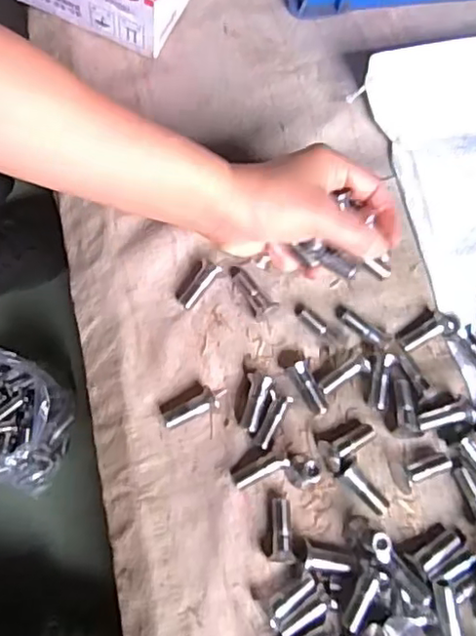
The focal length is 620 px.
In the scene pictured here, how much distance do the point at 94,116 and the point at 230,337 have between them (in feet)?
0.57

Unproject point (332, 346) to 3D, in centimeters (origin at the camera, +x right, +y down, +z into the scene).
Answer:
(6.3, 1.8, 42.6)

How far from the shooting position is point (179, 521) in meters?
0.39

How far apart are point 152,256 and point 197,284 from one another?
0.04m

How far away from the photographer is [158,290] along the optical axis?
423 mm

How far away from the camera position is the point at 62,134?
31.5 centimetres

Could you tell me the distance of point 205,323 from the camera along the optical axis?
1.389 ft

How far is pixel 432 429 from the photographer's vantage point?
0.42m

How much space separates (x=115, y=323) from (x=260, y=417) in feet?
0.37

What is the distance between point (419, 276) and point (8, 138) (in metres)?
0.29

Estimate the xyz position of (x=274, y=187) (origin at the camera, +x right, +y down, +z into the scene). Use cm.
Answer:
(2.1, -7.6, 35.6)

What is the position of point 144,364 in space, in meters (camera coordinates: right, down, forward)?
(-0.061, 0.030, 0.408)

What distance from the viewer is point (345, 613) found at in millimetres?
374

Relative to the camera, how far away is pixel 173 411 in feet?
1.30

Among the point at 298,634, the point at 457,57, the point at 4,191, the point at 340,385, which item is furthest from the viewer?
the point at 4,191

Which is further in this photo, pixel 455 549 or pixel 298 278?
pixel 298 278

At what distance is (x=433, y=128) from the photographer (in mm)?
481

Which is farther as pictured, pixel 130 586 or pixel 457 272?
pixel 457 272

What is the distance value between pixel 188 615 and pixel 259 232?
0.22 meters

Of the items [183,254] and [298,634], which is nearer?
[298,634]

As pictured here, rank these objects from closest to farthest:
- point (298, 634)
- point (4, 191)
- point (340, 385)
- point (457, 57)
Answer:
point (298, 634), point (340, 385), point (457, 57), point (4, 191)

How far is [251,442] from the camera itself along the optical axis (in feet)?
1.32

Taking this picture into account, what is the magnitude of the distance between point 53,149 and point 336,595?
0.30m
